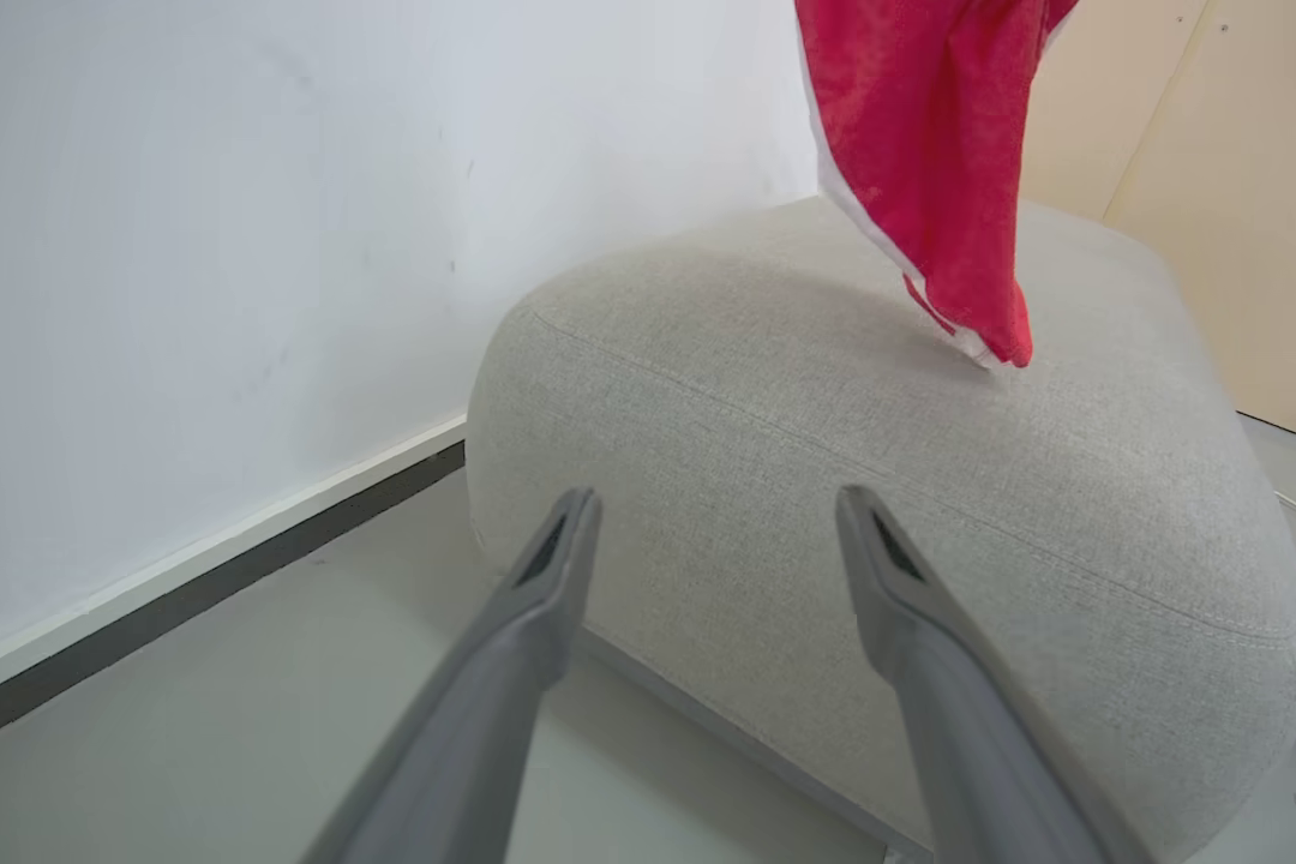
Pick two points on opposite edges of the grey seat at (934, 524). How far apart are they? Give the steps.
Real span ≈ 54.0 cm
Edges: (469, 500), (1292, 544)
Span in pixels = √((1292 - 469)² + (544 - 500)²) = 824 px
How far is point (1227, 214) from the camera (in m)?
1.098
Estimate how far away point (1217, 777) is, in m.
0.271
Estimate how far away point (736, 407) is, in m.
0.346
